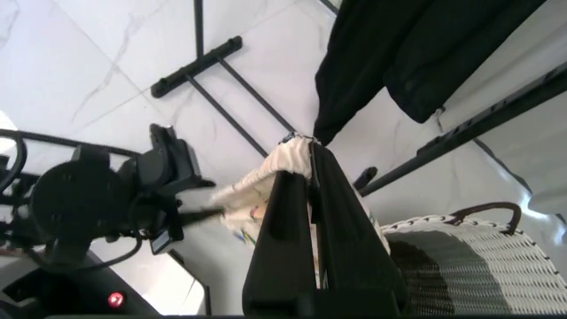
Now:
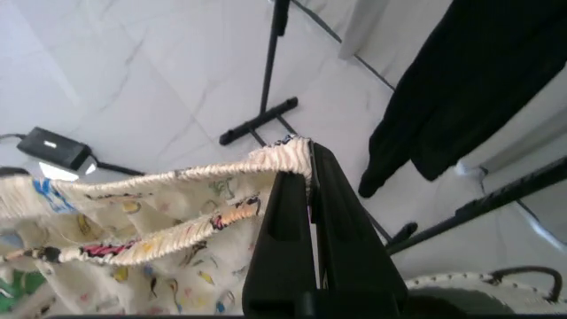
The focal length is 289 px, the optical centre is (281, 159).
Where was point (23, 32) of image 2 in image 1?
out of view
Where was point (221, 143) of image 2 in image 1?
[154, 94]
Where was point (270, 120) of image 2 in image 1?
[211, 64]
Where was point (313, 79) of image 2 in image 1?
[258, 14]
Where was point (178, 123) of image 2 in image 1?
[97, 74]
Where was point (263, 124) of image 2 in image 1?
[203, 70]
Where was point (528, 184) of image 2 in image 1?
[501, 112]
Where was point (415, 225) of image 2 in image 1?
[374, 170]
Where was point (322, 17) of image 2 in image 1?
out of view
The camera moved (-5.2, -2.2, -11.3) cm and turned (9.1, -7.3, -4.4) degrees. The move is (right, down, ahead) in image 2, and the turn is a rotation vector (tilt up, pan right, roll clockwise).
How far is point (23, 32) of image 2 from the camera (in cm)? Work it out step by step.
In image 1: out of view, so can't triangulate
Depth by eye ≈ 127.5 cm
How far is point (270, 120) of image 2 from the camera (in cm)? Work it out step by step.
In image 1: (211, 64)
Lens distortion: small
Corrected for the turn = (211, 64) rotated by (-9.1, 7.3, 4.4) degrees = (256, 111)
Disparity in x = 256 - 270 = -14 px
Pixels from centre = 256 - 281 = -25 px
Depth = (focal length · move right - pixels from centre · move ahead) / disparity = (289 · (-5.2) - (-25) · (-11.3)) / (-14) = (-1502.8 - 282.5) / (-14) = -1785.3 / (-14) = 127.5 cm
